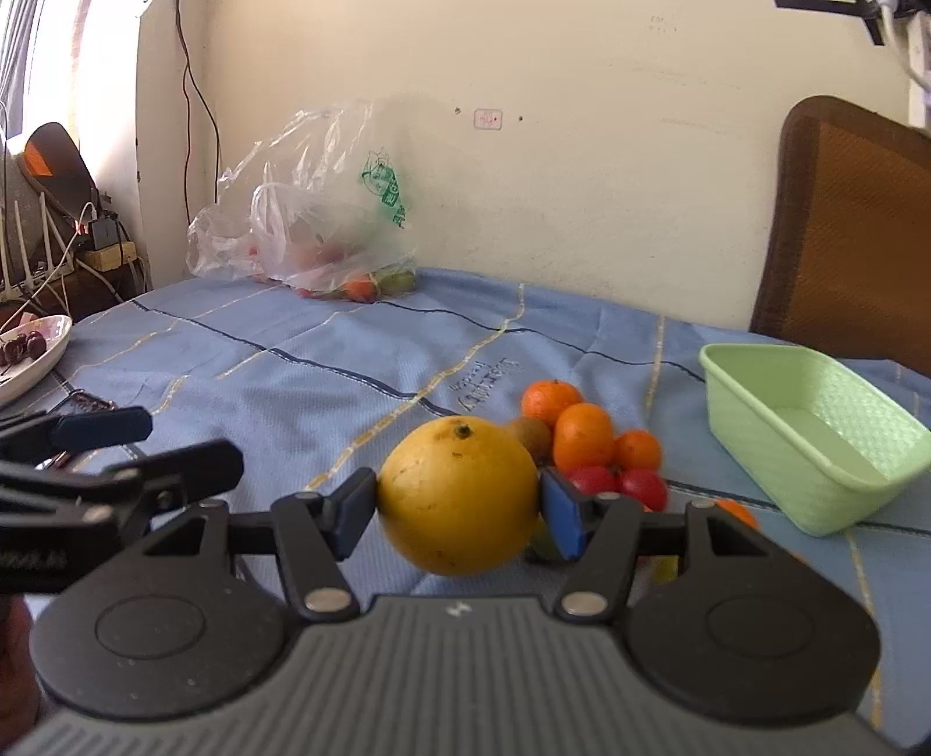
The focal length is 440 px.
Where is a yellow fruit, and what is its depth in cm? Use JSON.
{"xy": [457, 487], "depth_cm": 11.1}
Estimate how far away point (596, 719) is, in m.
0.03
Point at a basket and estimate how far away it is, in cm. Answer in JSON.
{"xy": [816, 434], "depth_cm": 26.5}
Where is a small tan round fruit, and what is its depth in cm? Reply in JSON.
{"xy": [531, 431], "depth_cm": 23.6}
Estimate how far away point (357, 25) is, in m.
0.43
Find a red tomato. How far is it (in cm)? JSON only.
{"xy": [645, 487], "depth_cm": 19.6}
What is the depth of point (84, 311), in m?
0.56
